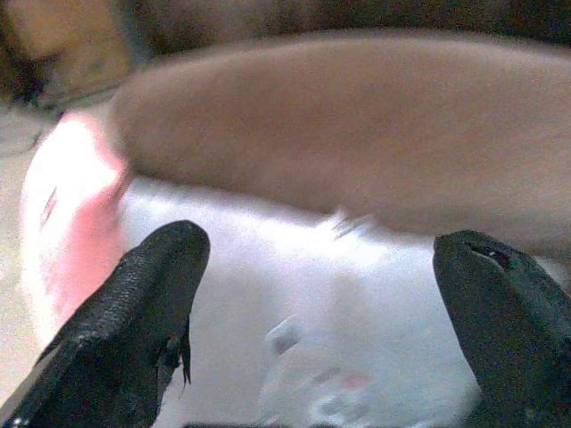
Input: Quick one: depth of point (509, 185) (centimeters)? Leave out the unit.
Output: 26.1
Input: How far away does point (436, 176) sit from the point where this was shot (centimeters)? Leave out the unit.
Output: 26.8
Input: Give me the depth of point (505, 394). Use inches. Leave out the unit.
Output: 2.8
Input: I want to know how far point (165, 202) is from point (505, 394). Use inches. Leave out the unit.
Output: 10.0
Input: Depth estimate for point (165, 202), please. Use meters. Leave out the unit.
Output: 0.280
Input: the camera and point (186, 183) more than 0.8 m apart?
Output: No
